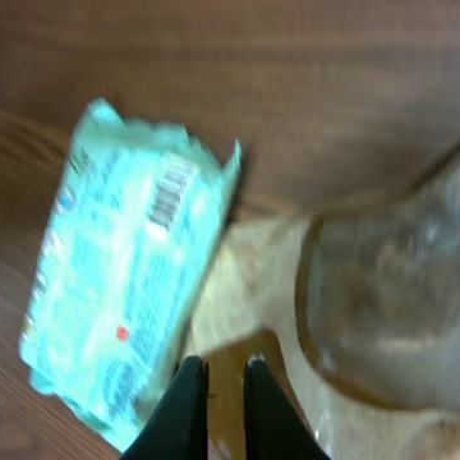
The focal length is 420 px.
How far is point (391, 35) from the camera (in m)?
0.14
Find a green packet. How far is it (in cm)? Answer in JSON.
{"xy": [146, 185], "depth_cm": 15.5}
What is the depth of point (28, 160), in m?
0.21
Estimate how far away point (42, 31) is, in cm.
20.6
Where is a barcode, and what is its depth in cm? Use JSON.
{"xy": [171, 185], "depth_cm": 15.1}
